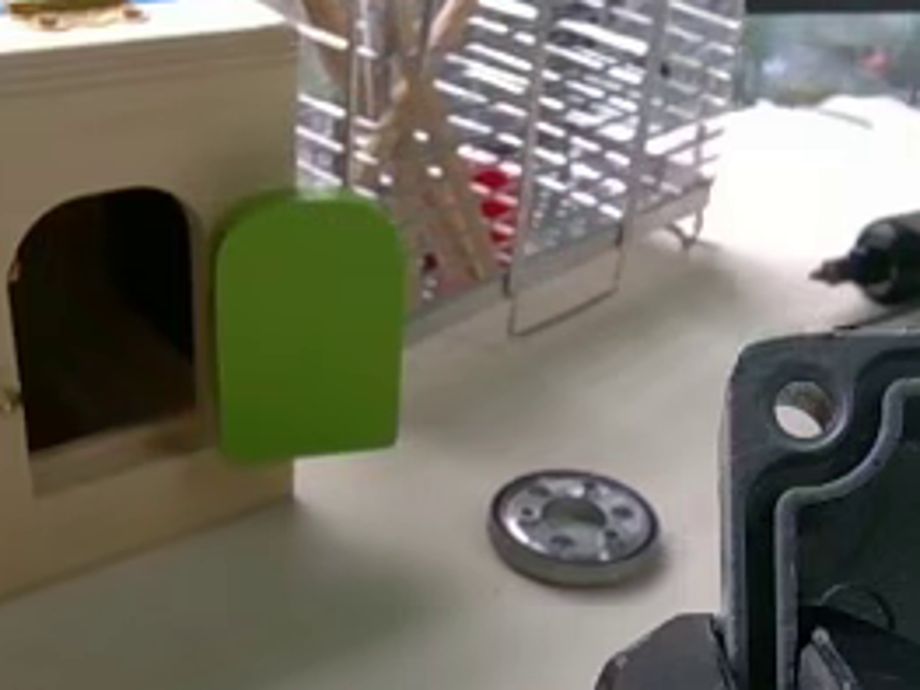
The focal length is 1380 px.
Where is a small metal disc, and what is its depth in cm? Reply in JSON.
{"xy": [568, 530], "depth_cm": 39.3}
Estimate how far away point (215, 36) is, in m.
0.312
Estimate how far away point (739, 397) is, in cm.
9.5
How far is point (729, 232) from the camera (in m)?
0.608
